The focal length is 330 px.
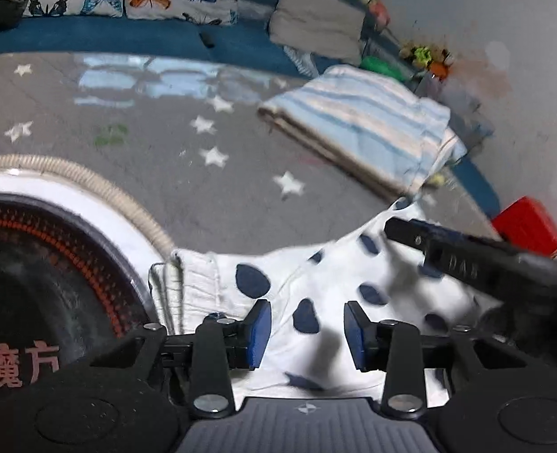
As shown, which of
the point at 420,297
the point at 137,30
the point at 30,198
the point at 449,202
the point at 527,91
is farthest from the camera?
the point at 527,91

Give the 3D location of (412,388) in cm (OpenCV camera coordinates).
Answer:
(2.9, 3.6, 6.4)

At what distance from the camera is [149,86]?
28.5cm

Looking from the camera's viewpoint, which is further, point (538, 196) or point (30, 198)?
point (538, 196)

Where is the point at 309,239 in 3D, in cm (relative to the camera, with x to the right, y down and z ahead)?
(2.2, 0.9, 24.1)

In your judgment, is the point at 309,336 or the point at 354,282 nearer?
the point at 309,336

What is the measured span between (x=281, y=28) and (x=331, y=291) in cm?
179.9

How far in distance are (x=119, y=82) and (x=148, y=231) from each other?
0.179m

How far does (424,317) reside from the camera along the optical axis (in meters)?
0.222

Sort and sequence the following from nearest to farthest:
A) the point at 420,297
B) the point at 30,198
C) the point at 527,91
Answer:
the point at 30,198, the point at 420,297, the point at 527,91

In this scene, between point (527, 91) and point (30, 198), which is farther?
point (527, 91)

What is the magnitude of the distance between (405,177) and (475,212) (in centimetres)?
18.2

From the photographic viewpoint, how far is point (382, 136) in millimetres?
329

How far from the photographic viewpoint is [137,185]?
0.209 m

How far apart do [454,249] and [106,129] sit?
265 millimetres

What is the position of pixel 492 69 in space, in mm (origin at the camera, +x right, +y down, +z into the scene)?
(1145, -865, 1382)

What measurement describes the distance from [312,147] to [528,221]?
124.4 centimetres

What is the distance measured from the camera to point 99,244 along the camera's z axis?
0.173m

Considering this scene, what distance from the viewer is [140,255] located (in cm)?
18.0

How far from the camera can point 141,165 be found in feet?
0.726

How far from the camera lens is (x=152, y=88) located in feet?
0.936

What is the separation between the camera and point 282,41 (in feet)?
5.275

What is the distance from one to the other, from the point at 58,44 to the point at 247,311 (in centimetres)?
120.9
